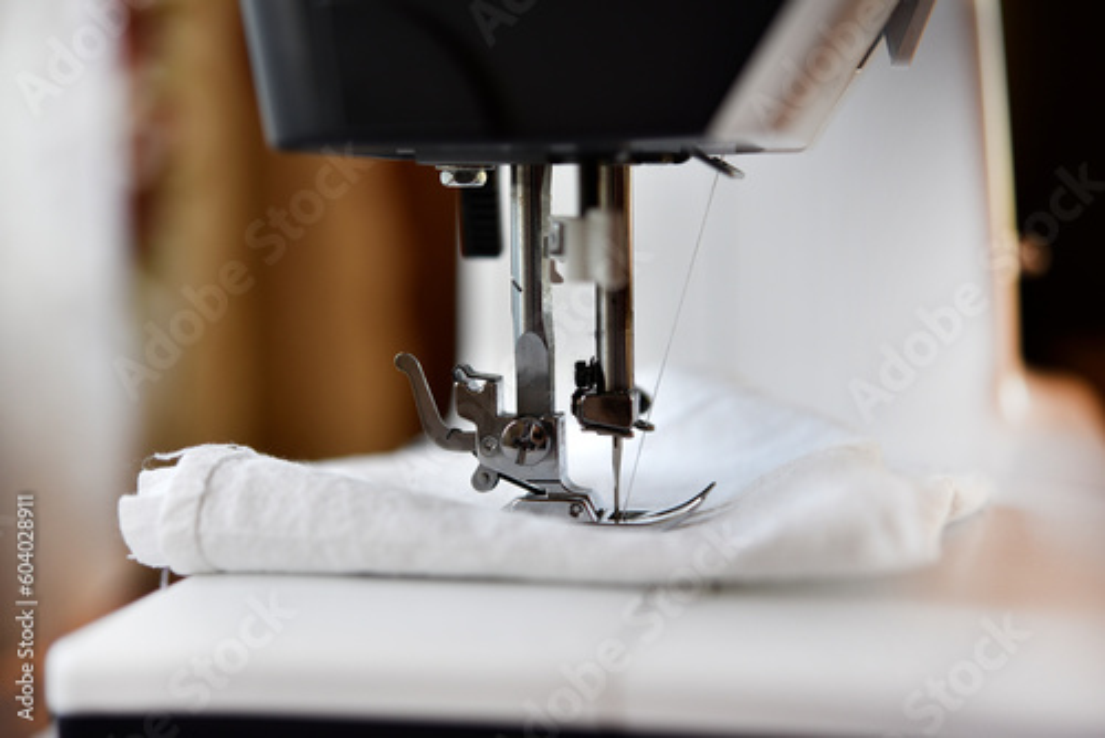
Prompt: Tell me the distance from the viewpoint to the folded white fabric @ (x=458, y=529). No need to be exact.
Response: approx. 293 millimetres

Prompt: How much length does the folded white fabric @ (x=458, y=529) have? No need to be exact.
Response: approx. 148 millimetres

